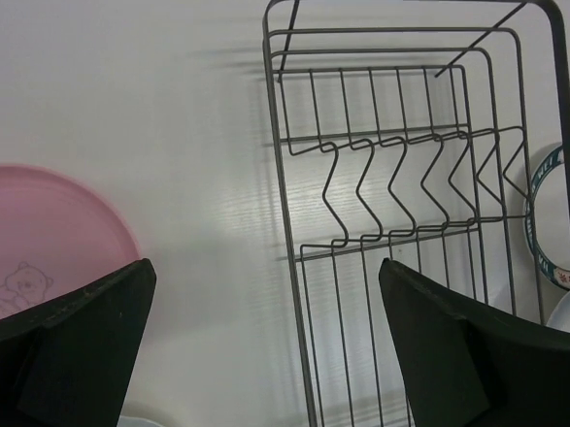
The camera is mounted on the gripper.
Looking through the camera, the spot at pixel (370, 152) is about 15in away.
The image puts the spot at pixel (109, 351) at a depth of 4in.
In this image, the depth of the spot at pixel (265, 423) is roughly 14in.
